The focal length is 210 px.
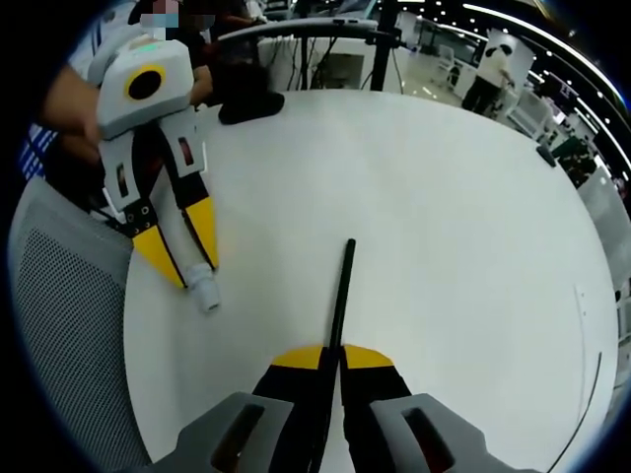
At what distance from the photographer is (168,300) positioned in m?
0.128

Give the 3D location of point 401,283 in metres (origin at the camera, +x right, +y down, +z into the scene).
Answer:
(0.057, 0.028, 0.144)

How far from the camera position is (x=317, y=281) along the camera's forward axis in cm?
14.3

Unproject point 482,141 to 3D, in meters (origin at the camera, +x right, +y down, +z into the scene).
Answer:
(0.300, -0.197, 0.275)

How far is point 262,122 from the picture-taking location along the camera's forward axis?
0.793 ft

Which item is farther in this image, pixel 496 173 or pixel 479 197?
pixel 496 173

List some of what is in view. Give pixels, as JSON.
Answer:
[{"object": "black cable", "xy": [340, 285]}]

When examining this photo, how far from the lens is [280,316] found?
130mm

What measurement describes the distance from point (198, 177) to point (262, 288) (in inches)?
3.65

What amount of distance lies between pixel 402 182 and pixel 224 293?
0.620 ft

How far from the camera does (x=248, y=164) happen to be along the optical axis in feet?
0.654

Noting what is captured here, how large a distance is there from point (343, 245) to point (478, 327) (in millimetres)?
134

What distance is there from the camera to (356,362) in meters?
0.083

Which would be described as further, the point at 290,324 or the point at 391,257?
the point at 391,257

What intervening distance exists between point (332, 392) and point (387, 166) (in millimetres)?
212

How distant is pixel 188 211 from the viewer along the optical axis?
119mm

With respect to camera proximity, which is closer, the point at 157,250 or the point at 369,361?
the point at 369,361

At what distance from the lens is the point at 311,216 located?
0.169m
